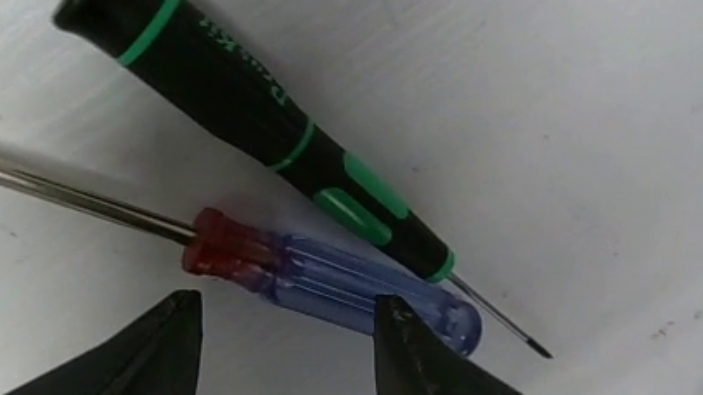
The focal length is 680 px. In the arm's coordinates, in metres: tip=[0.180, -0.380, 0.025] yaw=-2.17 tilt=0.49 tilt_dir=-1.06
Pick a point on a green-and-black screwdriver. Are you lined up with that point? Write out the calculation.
Green-and-black screwdriver: pixel (120, 7)
Spot straight below the gripper: (284, 308)
Gap right in the image ≈ -0.027 m
Gap up in the image ≈ 0.065 m
Image right, in the arm's axes = (cos(yaw), sin(yaw)) = (cos(-2.17), sin(-2.17)) = (-0.564, -0.826)
Image up, in the arm's axes = (-sin(yaw), cos(yaw)) = (0.826, -0.564)
Move = gap right × image right + gap up × image up = -0.027 × (-0.564, -0.826) + 0.065 × (0.826, -0.564) = (0.069, -0.014) m
Goal = tip + move = (0.180, -0.380) + (0.069, -0.014) = (0.249, -0.394) m
Distance to move = √(0.069² + (-0.014)²) = 0.070 m
Lined up (within 0.02 m)? 0.070 ≥ 0.02, so no
